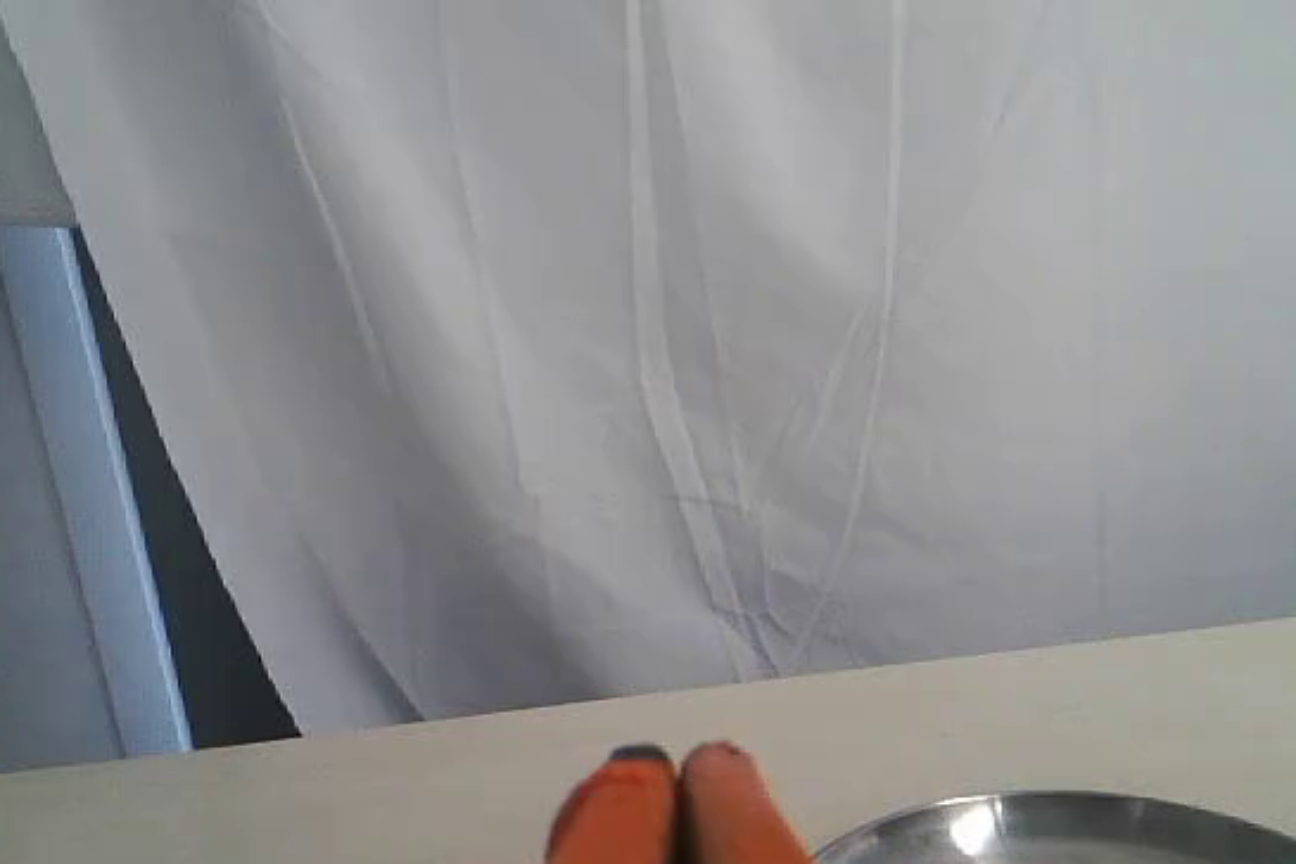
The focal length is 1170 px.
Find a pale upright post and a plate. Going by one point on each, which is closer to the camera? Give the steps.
Pale upright post: at (93, 475), depth ≈ 87.7 cm
Plate: at (1055, 815), depth ≈ 52.1 cm
Depths: 52.1 < 87.7
Answer: plate
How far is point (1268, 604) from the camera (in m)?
0.871
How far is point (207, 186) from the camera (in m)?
0.773
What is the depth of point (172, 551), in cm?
89.2
